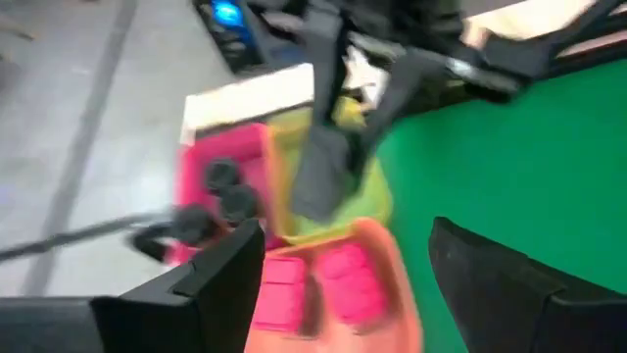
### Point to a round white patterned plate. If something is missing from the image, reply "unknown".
unknown

### Where in the image do you see an orange bin, and how far from the camera (in millimeters)? If something is missing from the image, reply "unknown".
(x=392, y=255), 290 millimetres

